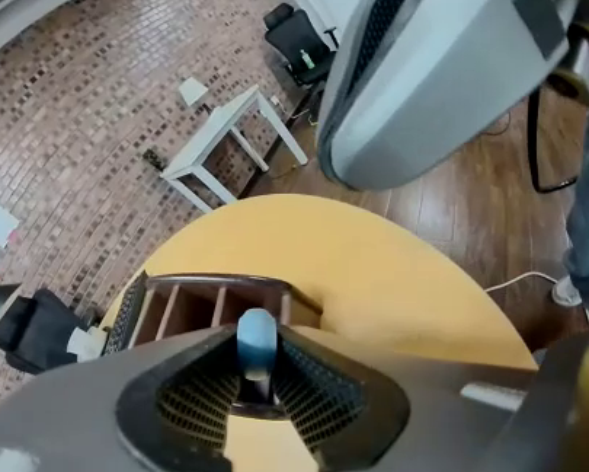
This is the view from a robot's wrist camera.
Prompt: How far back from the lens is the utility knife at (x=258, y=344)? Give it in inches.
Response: About 4.0 in.

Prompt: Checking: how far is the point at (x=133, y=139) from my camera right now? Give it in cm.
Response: About 126.2 cm.

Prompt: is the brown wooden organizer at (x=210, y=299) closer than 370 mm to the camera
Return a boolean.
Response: True

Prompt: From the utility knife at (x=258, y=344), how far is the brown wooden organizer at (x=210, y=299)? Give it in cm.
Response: About 13.1 cm.

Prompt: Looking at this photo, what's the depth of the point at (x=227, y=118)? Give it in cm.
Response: About 122.6 cm.

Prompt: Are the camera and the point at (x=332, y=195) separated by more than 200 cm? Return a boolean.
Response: False

